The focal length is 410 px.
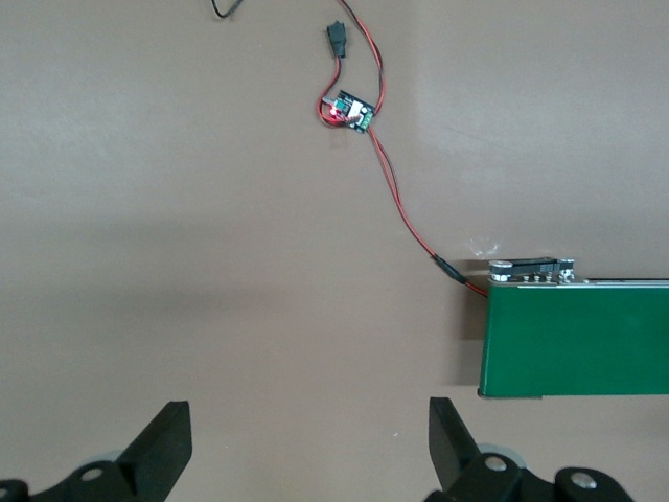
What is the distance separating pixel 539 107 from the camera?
51.8 centimetres

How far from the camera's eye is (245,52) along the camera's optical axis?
0.49 m

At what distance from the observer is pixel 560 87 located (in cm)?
51.4

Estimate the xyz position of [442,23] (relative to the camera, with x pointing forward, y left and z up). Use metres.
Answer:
(0.492, -0.128, 0.284)

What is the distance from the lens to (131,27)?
0.48 meters

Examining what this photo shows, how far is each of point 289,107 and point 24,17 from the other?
1.041 feet

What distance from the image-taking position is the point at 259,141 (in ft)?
1.68

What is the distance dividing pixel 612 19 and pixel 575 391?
0.47 m

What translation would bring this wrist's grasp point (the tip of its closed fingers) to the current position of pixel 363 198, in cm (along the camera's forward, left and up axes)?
(36.7, -4.4, 13.8)

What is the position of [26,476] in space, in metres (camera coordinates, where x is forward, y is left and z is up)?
(0.588, 0.453, -0.321)

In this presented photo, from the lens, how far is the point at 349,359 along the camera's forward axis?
22.73 inches

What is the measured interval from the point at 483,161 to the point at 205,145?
358 millimetres

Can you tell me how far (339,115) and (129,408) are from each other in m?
0.50

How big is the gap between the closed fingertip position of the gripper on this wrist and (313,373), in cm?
42.9

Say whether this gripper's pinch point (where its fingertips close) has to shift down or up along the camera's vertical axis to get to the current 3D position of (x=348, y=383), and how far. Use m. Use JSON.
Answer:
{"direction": "down", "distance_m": 0.122}

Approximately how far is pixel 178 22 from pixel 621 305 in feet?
2.11

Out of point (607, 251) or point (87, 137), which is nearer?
point (87, 137)

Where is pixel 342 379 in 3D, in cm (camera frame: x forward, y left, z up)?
(58.3, -0.6, -17.7)

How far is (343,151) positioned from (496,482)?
0.46 metres

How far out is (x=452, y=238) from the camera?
1.800 ft

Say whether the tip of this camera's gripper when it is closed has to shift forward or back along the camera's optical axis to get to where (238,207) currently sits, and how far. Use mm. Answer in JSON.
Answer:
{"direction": "forward", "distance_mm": 362}

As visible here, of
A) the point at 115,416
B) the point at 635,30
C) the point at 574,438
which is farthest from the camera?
the point at 574,438

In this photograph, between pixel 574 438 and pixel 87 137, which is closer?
pixel 87 137

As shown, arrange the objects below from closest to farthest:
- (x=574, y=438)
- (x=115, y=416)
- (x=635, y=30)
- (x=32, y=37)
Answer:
(x=32, y=37)
(x=635, y=30)
(x=115, y=416)
(x=574, y=438)

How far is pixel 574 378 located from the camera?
0.52m

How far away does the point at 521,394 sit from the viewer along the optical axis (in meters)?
0.52
